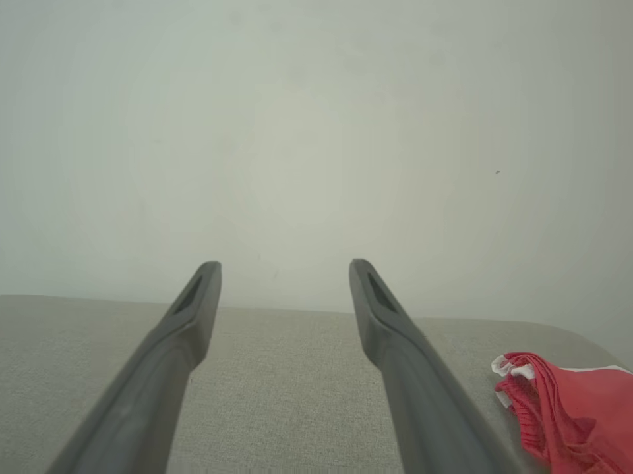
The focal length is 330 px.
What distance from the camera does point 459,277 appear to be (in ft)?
1.984

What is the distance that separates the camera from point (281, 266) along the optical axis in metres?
0.638

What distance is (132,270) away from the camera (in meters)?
0.674

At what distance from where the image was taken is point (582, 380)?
266 millimetres

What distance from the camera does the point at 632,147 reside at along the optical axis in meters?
0.531

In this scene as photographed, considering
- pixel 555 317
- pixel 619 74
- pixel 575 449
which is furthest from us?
pixel 555 317

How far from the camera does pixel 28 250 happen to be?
695 millimetres

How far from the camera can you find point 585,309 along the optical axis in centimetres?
59.4

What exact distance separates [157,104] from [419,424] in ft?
2.239

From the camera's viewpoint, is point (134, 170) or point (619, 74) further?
point (134, 170)

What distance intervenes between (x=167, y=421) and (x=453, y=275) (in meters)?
0.612

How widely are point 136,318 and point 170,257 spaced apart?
214 mm

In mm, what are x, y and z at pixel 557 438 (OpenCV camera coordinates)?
(174, 145, 224)

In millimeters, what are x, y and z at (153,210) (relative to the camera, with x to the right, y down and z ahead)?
(-331, -55, 639)

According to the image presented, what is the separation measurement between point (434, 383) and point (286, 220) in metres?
0.559

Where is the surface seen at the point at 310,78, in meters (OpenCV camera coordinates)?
(-0.011, -0.266, 0.559)

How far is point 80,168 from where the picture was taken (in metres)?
0.637

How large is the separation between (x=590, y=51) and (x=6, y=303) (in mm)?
1058

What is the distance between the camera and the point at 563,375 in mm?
256

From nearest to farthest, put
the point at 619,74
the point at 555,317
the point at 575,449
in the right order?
the point at 575,449
the point at 619,74
the point at 555,317

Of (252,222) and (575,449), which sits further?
(252,222)

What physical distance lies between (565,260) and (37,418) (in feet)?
2.547

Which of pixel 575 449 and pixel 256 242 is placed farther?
pixel 256 242
